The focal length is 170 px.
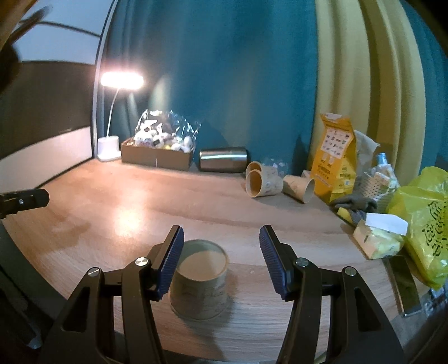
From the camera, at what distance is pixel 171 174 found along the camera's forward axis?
51.4cm

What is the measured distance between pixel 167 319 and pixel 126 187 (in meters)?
0.342

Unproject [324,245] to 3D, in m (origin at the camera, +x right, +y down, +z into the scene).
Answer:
(0.208, 0.124, 0.283)

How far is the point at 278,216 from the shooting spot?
1.224 ft

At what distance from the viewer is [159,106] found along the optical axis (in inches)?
22.11

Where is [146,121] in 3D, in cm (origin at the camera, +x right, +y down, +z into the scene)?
(-26.2, -21.9, 54.4)

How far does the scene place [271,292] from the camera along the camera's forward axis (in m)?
0.194

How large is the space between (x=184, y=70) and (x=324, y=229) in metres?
0.643

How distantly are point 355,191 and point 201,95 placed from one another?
611 mm

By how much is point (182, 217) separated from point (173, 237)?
0.762 ft

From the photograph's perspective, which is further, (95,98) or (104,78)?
(95,98)

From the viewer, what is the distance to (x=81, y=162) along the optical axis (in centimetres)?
48.0

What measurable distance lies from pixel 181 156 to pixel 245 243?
35.2 cm

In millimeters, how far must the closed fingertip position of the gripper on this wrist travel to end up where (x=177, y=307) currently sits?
113

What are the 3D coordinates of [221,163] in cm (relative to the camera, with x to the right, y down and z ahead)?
(0.2, -6.5, 55.1)

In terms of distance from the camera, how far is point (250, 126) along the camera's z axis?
0.589 m

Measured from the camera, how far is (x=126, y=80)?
0.440 meters

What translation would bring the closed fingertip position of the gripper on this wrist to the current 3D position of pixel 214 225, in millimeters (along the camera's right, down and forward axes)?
(-14, 44, 190)

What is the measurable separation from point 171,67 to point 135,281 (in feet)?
2.110

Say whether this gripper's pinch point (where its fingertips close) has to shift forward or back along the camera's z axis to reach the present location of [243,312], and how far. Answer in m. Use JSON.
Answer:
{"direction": "forward", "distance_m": 0.036}

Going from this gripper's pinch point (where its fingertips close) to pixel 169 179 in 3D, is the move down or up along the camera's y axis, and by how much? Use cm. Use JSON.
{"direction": "up", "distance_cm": 4.6}

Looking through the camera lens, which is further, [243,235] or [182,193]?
[182,193]

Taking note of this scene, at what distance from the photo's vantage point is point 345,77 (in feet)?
1.383

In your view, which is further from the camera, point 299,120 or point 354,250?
point 299,120

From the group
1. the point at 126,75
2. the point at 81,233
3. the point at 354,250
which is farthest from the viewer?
the point at 126,75

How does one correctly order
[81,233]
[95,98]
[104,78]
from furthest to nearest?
[95,98] > [104,78] > [81,233]

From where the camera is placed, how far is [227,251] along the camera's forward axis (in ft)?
0.865
